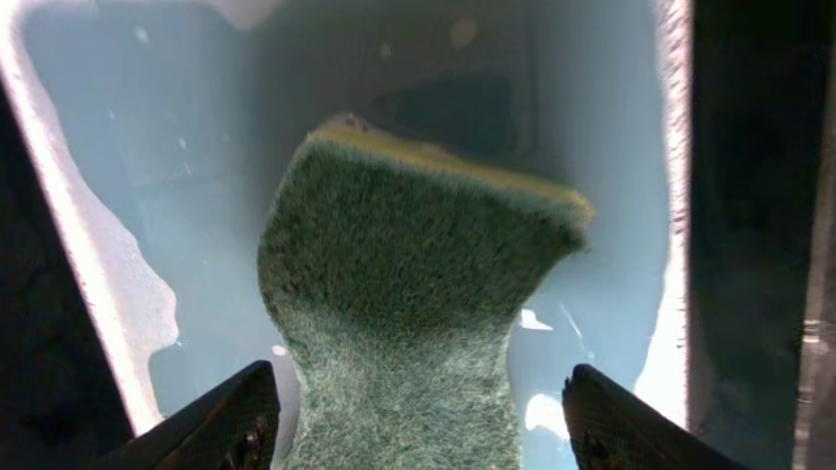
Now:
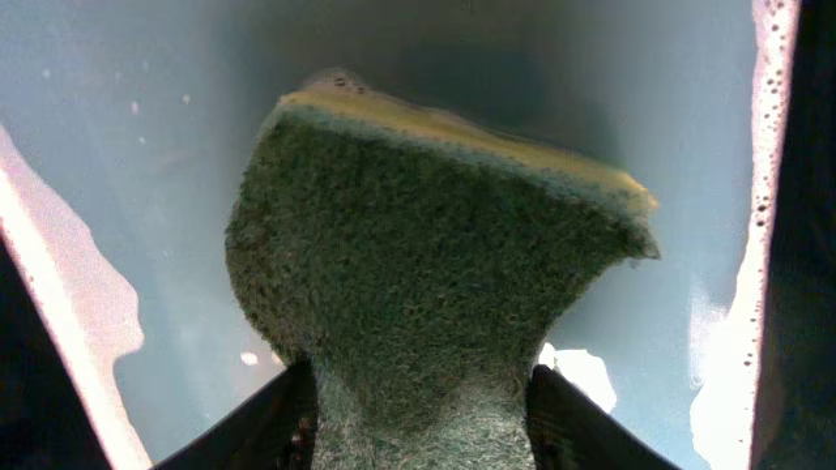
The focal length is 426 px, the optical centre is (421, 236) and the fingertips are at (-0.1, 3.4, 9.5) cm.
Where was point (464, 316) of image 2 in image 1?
[449, 301]
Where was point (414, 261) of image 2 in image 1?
[411, 259]
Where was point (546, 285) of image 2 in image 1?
[512, 277]
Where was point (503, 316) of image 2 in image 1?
[479, 302]
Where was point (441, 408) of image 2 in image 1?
[432, 379]
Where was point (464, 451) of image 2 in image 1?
[452, 419]
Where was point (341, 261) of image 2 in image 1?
[353, 260]
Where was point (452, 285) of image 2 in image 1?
[439, 277]
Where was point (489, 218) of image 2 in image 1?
[466, 226]
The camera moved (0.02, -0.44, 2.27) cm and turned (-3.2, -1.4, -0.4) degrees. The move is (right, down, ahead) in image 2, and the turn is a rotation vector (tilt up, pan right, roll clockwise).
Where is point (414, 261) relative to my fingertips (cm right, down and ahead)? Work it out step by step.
Same point in image 1: (411, 259)
Lens distortion: small
Without the rotation = (411, 259) rotated by (3.2, 1.4, 0.4) degrees = (421, 235)
Disparity in y = 235 - 261 = -26 px
Pixels from centre = 235 - 236 = -1 px
Depth = (focal length * move down - pixels from centre * move ahead) / disparity = (426 * (-0.44) - (-1) * 2.27) / (-26) = (-187.44 - (-2.27)) / (-26) = -185.17 / (-26) = 7.1 cm
Right of the camera = (x - centre x) * depth / focal length = (414 - 421) * 7.1 / 426 = -0.1 cm
Down from the camera = (y - centre y) * depth / focal length = (261 - 236) * 7.1 / 426 = 0.4 cm
Offset = (right, down, depth) - fingertips = (-0.1, 0.4, 7.1) - (-0.1, 3.4, 9.5) = (0.0, -3.0, -2.4) cm
If I closed now, would that point be between the fingertips? no
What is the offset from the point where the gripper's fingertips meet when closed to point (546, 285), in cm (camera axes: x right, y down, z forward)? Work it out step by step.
Same point in image 1: (512, 277)
Lens distortion: small
Without the rotation = (512, 277) rotated by (3.2, 1.4, 0.4) degrees = (522, 254)
Disparity in y = 254 - 285 = -31 px
Pixels from centre = 254 - 236 = 18 px
Depth = (focal length * move down - pixels from centre * move ahead) / disparity = (426 * (-0.44) - 18 * 2.27) / (-31) = (-187.44 - 40.86) / (-31) = -228.3 / (-31) = 7.4 cm
Right of the camera = (x - centre x) * depth / focal length = (546 - 421) * 7.4 / 426 = 2.2 cm
Down from the camera = (y - centre y) * depth / focal length = (285 - 236) * 7.4 / 426 = 0.9 cm
Offset = (right, down, depth) - fingertips = (2.2, 0.9, 7.4) - (-0.1, 3.4, 9.5) = (2.3, -2.5, -2.1) cm
If I closed now, would that point be between the fingertips? no
